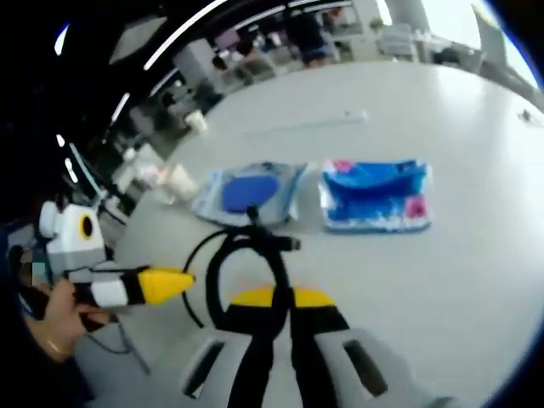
Question: how far away is the point at (369, 288) from the camera in this shot
Report lengths in centimetres. A rough figure will do.
Answer: 15

Question: Depth to the point at (200, 257), please. Report lengths in centimetres. A rough figure will do.
Answer: 26

Question: Could you estimate how far the point at (399, 214) is from the camera, in centimetres? A rough figure will do.
Answer: 17

